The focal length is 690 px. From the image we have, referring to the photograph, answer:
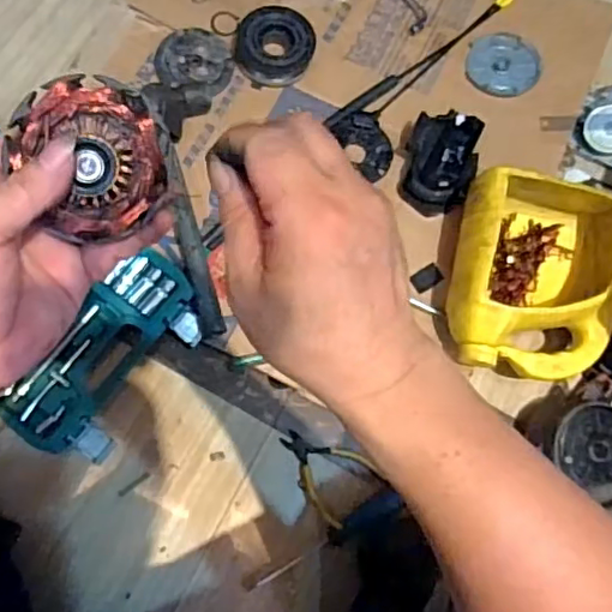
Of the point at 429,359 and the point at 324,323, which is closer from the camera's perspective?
the point at 324,323

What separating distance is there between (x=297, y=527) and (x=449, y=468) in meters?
0.52

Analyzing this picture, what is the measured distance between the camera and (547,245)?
0.87 metres

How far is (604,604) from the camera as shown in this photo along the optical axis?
0.914 ft

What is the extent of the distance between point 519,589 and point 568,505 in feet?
0.13

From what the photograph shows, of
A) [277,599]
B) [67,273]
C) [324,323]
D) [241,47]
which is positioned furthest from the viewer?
[241,47]

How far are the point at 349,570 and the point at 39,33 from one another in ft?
2.62

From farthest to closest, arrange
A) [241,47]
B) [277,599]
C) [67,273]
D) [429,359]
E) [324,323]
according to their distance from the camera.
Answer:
[241,47], [277,599], [67,273], [429,359], [324,323]

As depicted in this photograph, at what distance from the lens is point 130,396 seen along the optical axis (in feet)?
2.54

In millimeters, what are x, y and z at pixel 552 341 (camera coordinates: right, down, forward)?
(305, 43, 894)

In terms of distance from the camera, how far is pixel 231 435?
0.79m

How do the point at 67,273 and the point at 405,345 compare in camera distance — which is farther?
the point at 67,273

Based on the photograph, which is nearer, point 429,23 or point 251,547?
point 251,547

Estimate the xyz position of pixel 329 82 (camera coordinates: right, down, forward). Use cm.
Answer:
(3.1, -30.7, 93.6)

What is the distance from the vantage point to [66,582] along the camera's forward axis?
2.333ft

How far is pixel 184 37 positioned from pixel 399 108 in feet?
1.01

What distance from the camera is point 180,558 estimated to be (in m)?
0.74

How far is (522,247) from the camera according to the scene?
85.2 centimetres

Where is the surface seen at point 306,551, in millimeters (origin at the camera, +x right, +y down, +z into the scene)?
(-1, 266, 761)

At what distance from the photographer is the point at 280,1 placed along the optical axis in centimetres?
96.7

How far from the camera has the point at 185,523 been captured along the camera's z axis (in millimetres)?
753

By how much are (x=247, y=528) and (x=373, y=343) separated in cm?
54.3

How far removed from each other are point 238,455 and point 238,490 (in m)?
0.04
